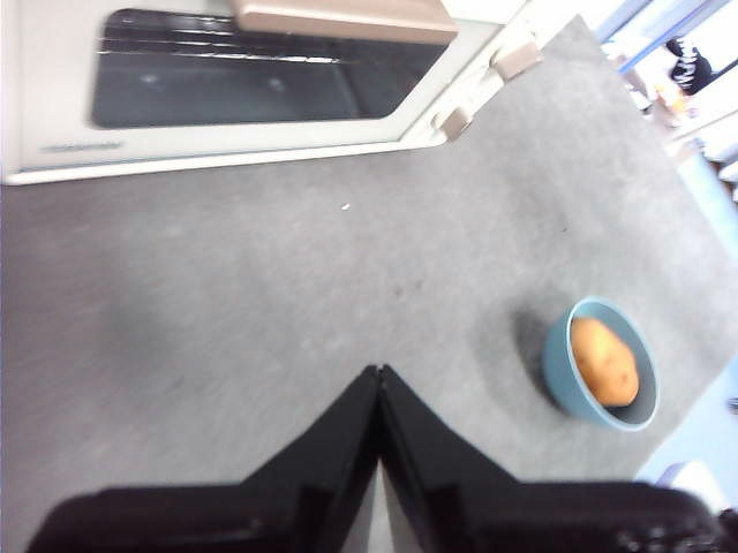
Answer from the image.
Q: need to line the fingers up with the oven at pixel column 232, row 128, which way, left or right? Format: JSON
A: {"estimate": "left"}
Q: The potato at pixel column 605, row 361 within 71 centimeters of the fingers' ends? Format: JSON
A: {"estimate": true}
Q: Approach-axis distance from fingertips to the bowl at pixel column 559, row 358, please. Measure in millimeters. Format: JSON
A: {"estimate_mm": 296}
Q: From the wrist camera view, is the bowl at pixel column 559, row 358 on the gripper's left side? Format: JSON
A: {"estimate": false}
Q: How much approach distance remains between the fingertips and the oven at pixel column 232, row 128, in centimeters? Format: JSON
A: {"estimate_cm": 25.4}
